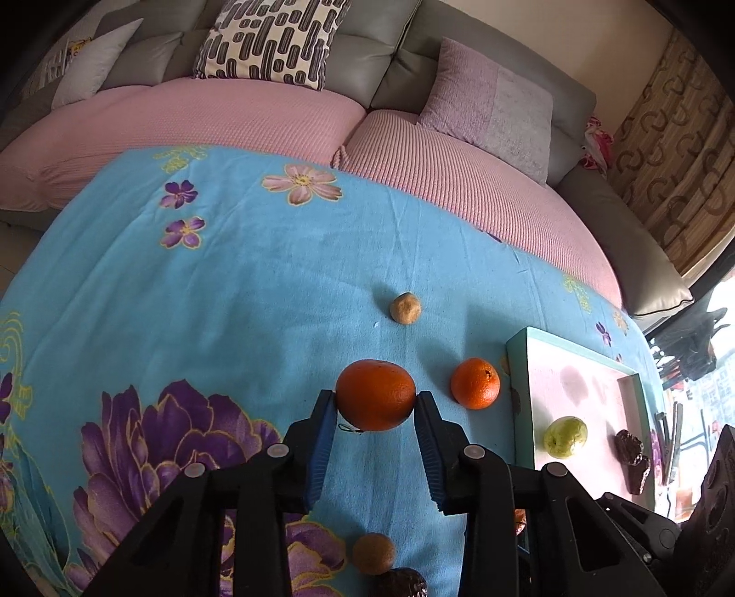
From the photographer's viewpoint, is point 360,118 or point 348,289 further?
point 360,118

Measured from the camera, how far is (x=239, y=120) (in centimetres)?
34.1

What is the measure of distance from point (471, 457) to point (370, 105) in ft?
3.086

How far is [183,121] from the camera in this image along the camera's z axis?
1.000ft

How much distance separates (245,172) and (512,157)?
663 mm

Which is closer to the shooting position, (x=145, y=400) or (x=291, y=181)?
(x=145, y=400)

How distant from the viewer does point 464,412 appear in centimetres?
20.1

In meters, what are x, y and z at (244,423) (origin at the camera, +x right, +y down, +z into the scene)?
(-0.075, 0.058, 0.147)

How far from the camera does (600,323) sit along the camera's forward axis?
36.3 cm

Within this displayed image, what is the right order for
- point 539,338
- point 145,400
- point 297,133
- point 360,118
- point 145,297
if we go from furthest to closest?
point 360,118 > point 297,133 > point 539,338 > point 145,297 > point 145,400

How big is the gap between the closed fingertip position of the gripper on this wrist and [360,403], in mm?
22

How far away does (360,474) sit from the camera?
0.506 feet

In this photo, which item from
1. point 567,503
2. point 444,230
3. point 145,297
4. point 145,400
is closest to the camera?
point 567,503

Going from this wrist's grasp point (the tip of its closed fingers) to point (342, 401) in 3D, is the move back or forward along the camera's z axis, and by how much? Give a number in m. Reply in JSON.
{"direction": "back", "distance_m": 0.020}

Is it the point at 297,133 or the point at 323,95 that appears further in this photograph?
the point at 323,95

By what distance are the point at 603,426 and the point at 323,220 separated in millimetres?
401

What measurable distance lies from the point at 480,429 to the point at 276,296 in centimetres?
18.6

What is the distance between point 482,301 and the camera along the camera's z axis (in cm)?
27.5

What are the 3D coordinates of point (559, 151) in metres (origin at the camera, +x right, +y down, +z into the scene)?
(0.666, -0.613, 0.698)

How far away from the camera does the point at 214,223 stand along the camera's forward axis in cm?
21.1

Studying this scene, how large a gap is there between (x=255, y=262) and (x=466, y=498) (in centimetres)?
21.0

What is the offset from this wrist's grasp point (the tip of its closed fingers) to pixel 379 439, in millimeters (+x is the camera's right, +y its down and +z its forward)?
(5, 39, 40)

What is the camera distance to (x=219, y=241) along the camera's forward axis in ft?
0.670

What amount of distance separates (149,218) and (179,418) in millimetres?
188

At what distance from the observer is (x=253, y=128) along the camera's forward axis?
0.341m

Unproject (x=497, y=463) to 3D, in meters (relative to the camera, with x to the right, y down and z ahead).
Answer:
(0.035, 0.039, 0.066)

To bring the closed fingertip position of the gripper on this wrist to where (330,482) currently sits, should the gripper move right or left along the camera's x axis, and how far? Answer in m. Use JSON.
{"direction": "left", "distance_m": 0.025}
